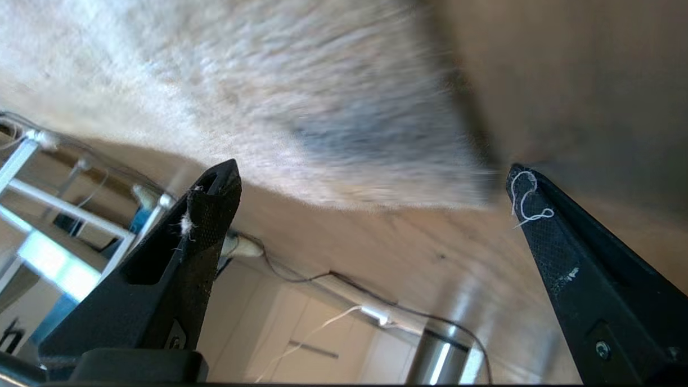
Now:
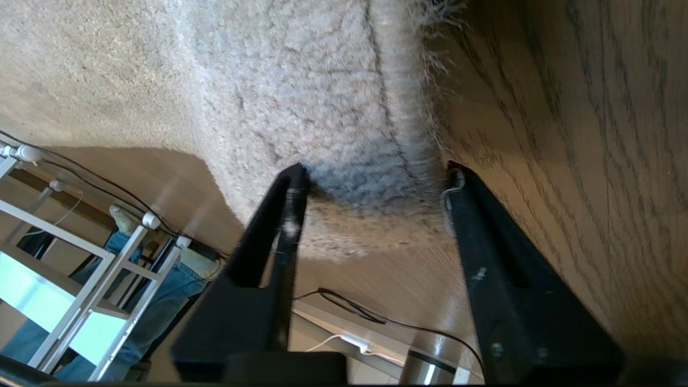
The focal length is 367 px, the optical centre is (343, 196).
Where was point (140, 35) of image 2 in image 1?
[77, 52]
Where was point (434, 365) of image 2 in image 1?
[449, 344]
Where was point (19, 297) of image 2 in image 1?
[55, 272]
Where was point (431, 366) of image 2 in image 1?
[446, 344]
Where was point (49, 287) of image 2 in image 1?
[79, 264]
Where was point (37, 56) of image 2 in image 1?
[7, 62]
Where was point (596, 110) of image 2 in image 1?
[554, 164]
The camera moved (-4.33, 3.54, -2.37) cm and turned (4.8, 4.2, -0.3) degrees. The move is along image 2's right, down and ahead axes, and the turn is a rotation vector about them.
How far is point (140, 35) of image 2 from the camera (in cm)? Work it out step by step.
Same point in image 1: (77, 52)
Lens distortion: small
With the camera's turn undone = (77, 52) rotated by (-4.8, -4.2, 0.3) degrees = (43, 78)
Shift in x = 43 - 140 = -97 px
Pixels from centre = 43 - 343 = -300 px
Depth = (focal length * move right - pixels from centre * move ahead) / shift = (367 * (-4.33) - (-300) * (-2.37)) / (-97) = (-1589.11 - 711) / (-97) = -2300.11 / (-97) = 23.7 cm
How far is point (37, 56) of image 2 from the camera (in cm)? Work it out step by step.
Same point in image 1: (7, 62)
Lens distortion: small
With the camera's turn undone = (7, 62) rotated by (-4.8, -4.2, 0.3) degrees = (-35, 86)
Shift in x = -35 - 37 = -72 px
Pixels from centre = -35 - 343 = -378 px
Depth = (focal length * move right - pixels from centre * move ahead) / shift = (367 * (-4.33) - (-378) * (-2.37)) / (-72) = (-1589.11 - 895.86) / (-72) = -2484.97 / (-72) = 34.5 cm
